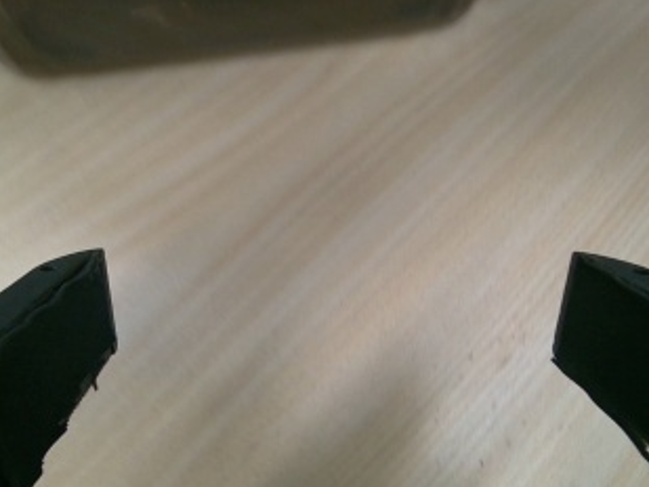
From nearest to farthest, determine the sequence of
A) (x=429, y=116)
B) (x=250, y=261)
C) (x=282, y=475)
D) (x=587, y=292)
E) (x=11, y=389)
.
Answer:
(x=11, y=389) → (x=587, y=292) → (x=282, y=475) → (x=250, y=261) → (x=429, y=116)

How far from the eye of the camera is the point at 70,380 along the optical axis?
69mm

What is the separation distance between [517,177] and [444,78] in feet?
0.160

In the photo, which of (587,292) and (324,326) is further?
(324,326)

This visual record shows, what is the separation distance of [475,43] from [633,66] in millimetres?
66

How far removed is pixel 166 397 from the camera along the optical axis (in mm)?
126

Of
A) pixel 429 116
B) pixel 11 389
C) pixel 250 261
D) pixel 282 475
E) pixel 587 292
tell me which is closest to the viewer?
pixel 11 389

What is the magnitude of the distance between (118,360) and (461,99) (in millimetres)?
152

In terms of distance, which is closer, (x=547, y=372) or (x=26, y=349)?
(x=26, y=349)

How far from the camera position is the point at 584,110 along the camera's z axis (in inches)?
7.23

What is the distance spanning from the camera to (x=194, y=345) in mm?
132

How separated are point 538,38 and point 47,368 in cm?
21.3

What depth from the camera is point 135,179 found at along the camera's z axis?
151 millimetres

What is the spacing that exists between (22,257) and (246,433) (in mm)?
89

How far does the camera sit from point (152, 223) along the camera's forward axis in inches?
5.72

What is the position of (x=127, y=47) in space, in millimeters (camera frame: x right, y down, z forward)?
(-77, -76, 171)

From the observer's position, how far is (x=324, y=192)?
157 millimetres

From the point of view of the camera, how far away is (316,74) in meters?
0.176

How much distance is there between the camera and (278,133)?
0.164 m

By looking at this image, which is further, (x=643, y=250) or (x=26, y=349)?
(x=643, y=250)

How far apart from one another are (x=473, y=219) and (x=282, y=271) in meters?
0.068

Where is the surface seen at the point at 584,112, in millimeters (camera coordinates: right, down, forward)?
(101, -51, 183)

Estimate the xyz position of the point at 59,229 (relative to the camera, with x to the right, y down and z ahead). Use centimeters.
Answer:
(-8.5, -0.4, 14.1)
